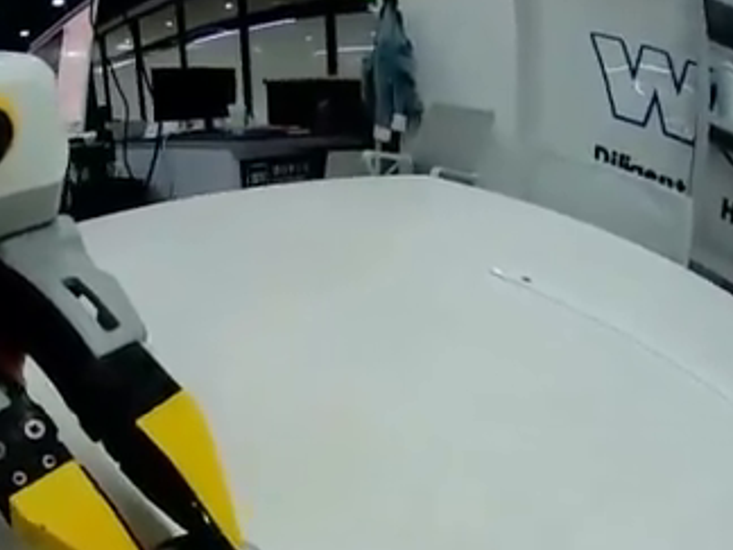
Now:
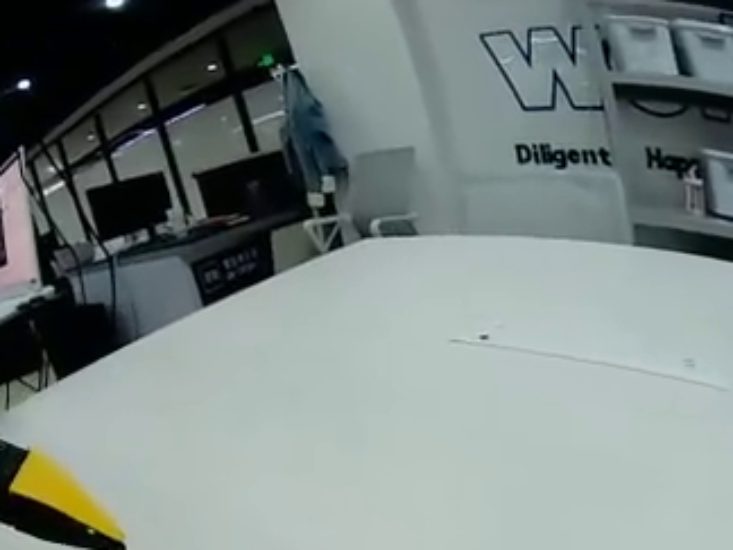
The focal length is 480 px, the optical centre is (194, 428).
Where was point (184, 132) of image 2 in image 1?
[265, 41]
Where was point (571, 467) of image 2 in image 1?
[598, 417]
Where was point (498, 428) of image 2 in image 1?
[529, 358]
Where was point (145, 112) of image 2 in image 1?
[231, 11]
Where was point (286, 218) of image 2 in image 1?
[347, 142]
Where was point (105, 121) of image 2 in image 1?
[187, 11]
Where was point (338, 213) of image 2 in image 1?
[400, 153]
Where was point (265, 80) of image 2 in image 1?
[361, 10]
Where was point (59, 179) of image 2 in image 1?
[128, 57]
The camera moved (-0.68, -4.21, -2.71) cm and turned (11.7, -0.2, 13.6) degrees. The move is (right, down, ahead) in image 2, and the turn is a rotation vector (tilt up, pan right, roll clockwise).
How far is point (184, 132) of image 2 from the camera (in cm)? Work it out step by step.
In image 1: (265, 41)
Lens distortion: too large to triangulate
Depth by eye: about 363.9 cm
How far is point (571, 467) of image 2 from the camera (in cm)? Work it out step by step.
In image 1: (598, 417)
Lens distortion: too large to triangulate
Depth by eye: about 22.3 cm
